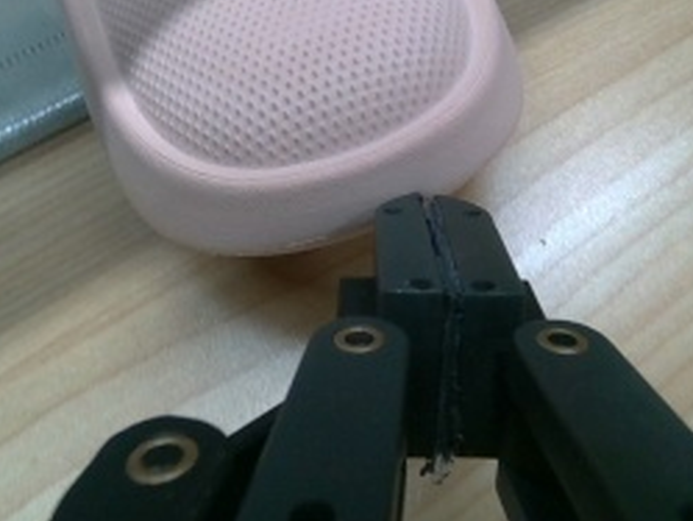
[request] How far does the camera sit from pixel 15,257? Measure in cm.
[reply] 14.8
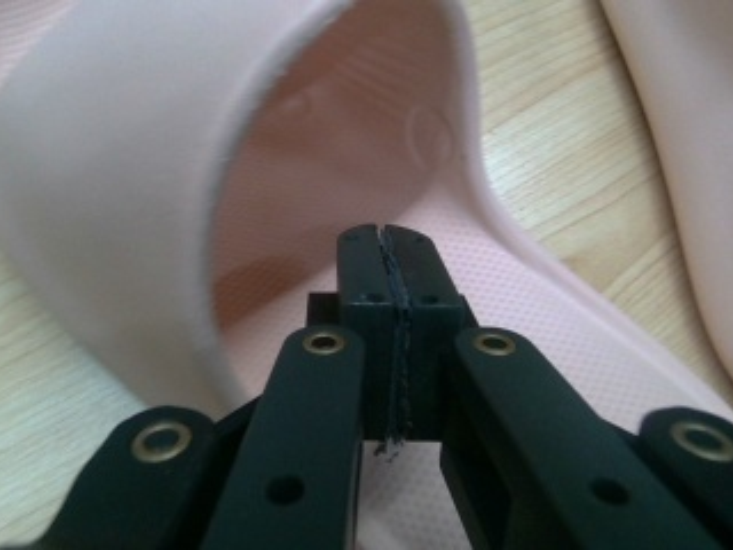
[request] How far does the camera sit from pixel 431,303? Measure in cm.
[reply] 8.5
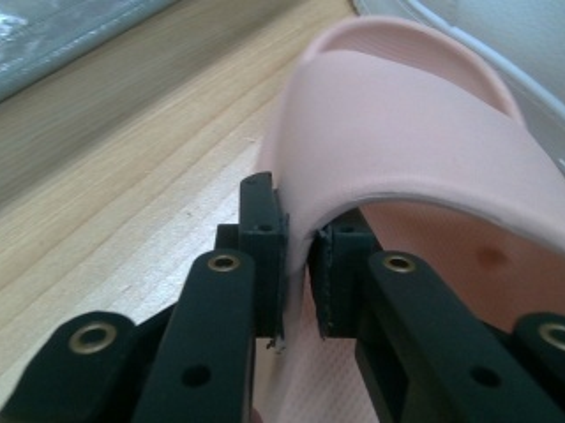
[request] How far does the camera sit from pixel 0,48? Measure in cm.
[reply] 16.8
